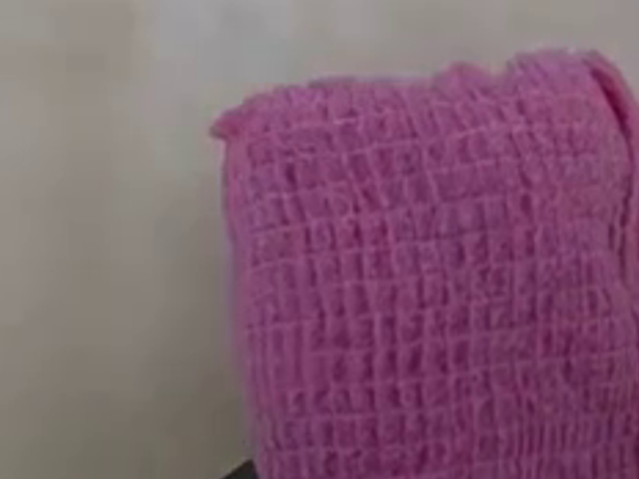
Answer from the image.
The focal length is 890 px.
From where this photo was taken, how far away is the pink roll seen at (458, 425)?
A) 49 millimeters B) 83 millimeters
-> B
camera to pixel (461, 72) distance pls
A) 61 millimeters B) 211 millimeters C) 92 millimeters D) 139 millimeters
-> C
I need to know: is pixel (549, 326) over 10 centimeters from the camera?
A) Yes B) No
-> B
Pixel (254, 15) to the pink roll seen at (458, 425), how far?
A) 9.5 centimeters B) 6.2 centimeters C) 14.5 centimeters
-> B
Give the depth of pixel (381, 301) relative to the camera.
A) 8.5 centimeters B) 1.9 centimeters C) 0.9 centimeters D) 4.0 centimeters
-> A
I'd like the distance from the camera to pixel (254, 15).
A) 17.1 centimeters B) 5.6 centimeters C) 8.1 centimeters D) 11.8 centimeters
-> D
